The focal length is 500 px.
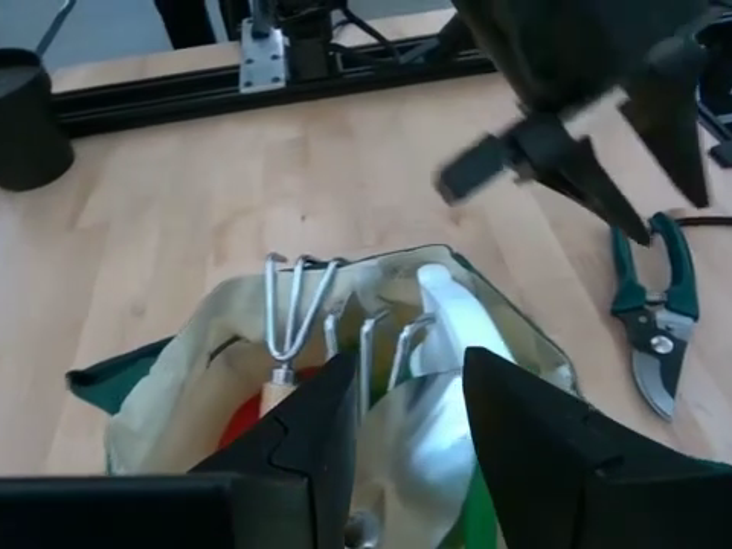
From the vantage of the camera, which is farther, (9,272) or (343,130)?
(343,130)

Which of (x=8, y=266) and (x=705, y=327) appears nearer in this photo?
(x=705, y=327)

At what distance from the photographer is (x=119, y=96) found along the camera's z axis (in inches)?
22.27

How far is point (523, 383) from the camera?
85mm

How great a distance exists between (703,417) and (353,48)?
50.4 cm

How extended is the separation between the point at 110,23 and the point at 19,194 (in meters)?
2.81

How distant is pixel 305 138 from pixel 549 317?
0.31m

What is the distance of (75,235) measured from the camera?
444mm

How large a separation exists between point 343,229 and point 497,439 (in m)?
0.35

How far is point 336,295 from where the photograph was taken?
0.22 meters

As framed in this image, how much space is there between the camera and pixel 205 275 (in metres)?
0.40

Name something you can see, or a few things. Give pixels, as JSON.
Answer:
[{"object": "metal fork", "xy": [282, 353]}]

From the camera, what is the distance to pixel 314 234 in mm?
422

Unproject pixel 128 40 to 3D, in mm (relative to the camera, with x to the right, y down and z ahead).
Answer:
(-1249, -1232, 2575)

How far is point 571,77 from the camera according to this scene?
0.23 m

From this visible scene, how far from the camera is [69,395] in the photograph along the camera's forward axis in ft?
1.11

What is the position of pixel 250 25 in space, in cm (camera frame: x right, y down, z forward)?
(-14.9, -32.2, 63.6)

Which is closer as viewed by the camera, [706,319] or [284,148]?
[706,319]
